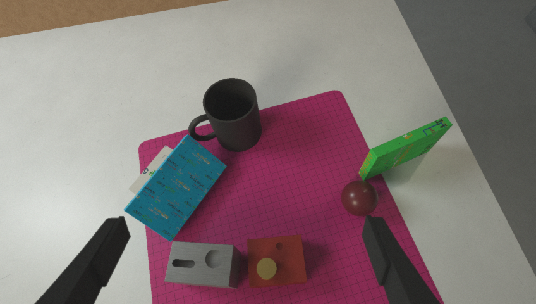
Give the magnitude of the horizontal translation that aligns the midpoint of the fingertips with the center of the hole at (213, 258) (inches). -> 3.0
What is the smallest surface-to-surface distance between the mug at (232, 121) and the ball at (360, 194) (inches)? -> 6.5
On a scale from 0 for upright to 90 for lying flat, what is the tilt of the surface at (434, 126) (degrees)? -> 90
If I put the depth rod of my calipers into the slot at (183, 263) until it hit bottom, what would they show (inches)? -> 0.6
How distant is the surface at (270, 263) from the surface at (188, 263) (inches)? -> 4.2
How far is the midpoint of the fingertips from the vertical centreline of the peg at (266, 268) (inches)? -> 0.5
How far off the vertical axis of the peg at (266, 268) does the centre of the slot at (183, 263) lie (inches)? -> 4.1
